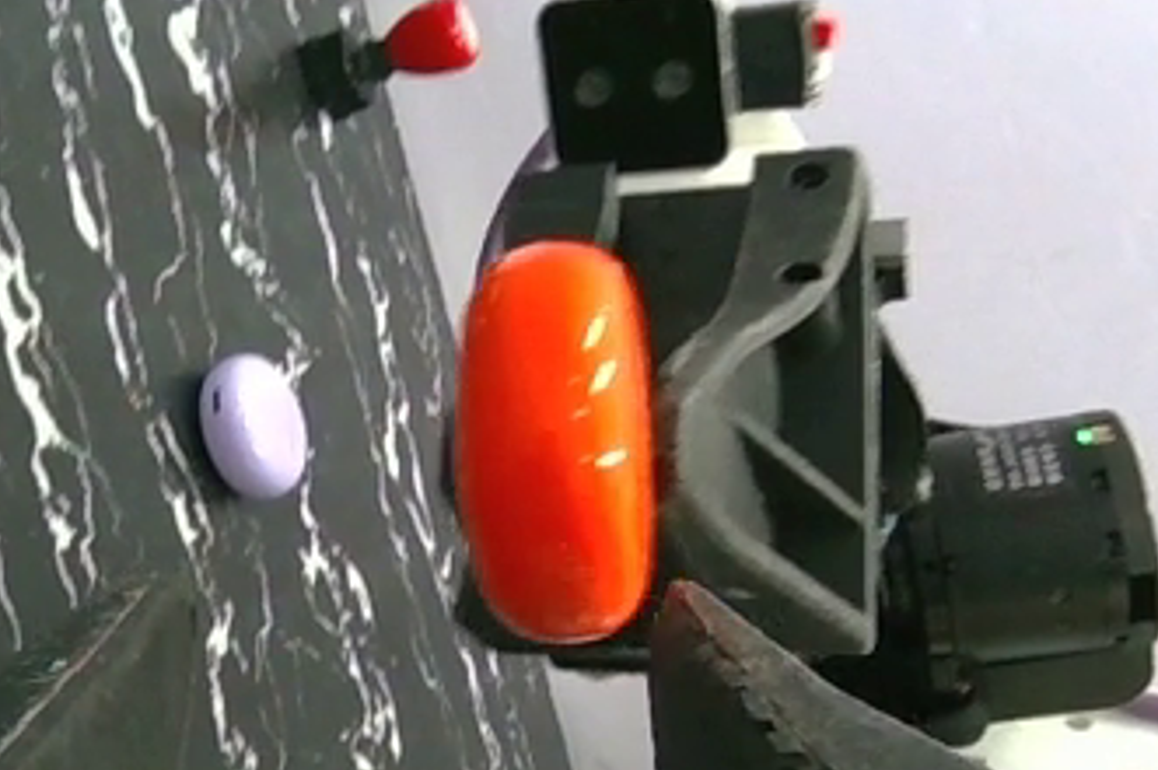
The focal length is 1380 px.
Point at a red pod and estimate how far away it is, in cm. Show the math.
Position in the image: (551, 411)
Edge pixels: (545, 243), (562, 641)
Span in pixels = √((562 − 545)² + (641 − 243)²) = 398 px
True span ≈ 4.8 cm
Depth = focal length × true span ÷ span in pixels = 1380 × 4.8 ÷ 398 = 16.6 cm
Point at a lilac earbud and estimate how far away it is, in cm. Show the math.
Position in the image: (250, 404)
Edge pixels: (243, 354), (264, 500)
Span in pixels = √((264 − 243)² + (500 − 354)²) = 148 px
True span ≈ 4.9 cm
Depth = focal length × true span ÷ span in pixels = 1380 × 4.9 ÷ 148 = 45.7 cm
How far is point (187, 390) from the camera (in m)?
0.455
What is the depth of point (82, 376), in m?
0.400
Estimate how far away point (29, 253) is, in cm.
39.0
